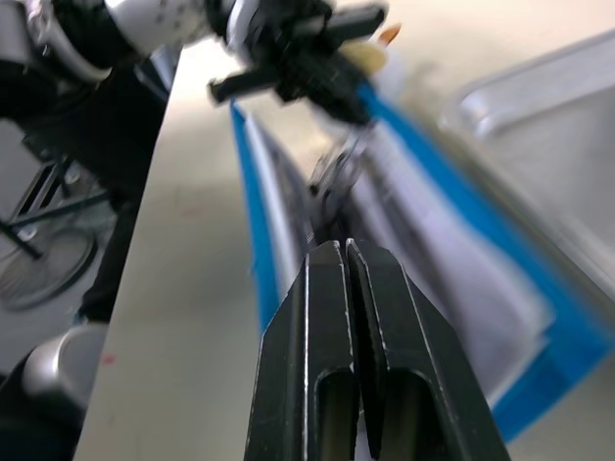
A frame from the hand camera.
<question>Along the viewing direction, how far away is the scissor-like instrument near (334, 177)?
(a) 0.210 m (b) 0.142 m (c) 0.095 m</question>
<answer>(a) 0.210 m</answer>
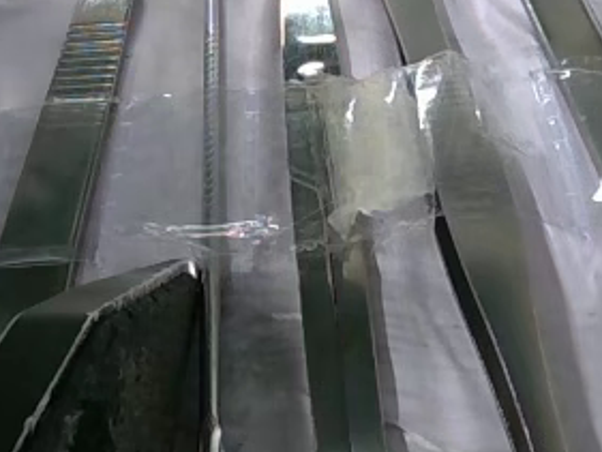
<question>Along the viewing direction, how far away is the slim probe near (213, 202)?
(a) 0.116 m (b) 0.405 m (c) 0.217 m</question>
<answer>(a) 0.116 m</answer>
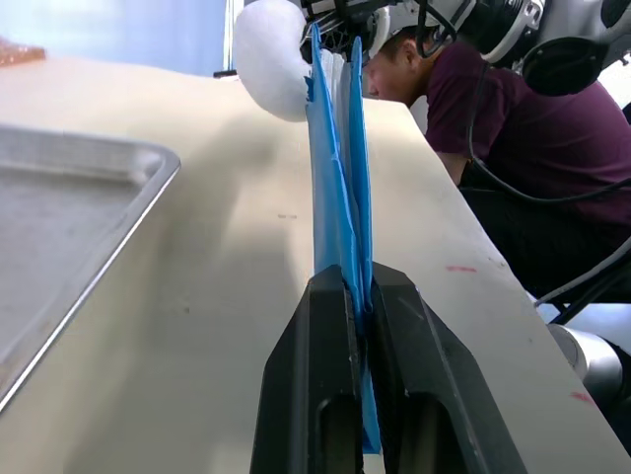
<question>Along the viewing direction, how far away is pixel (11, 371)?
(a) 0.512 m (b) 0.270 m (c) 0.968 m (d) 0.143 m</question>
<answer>(d) 0.143 m</answer>
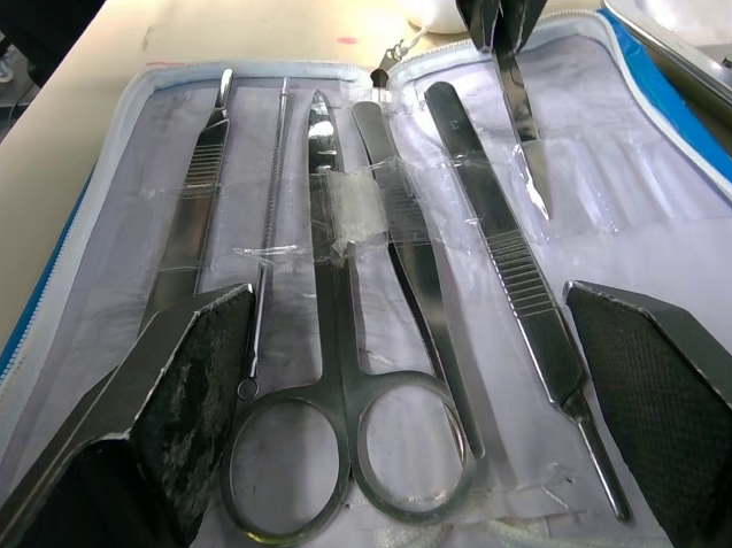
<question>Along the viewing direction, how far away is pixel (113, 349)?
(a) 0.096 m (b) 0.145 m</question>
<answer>(a) 0.096 m</answer>
